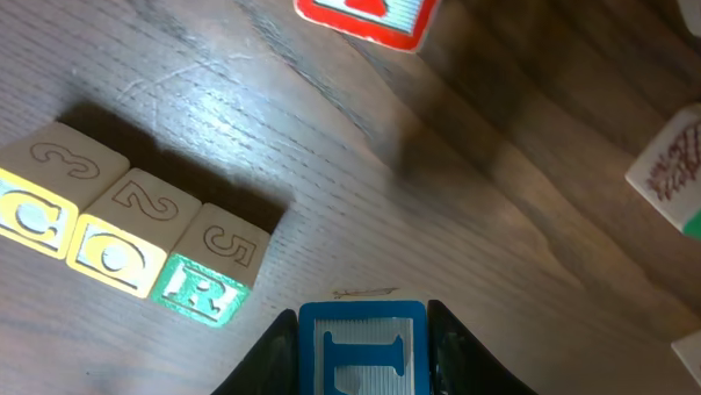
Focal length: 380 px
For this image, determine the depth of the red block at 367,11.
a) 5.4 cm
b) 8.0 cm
b) 8.0 cm
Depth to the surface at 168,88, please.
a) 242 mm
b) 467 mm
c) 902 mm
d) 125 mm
d) 125 mm
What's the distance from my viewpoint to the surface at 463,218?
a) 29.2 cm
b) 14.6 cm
b) 14.6 cm
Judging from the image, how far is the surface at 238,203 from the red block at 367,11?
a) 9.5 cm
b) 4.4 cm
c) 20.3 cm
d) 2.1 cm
a) 9.5 cm
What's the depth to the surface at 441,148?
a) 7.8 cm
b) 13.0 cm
b) 13.0 cm
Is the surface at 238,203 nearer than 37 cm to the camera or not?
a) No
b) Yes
b) Yes
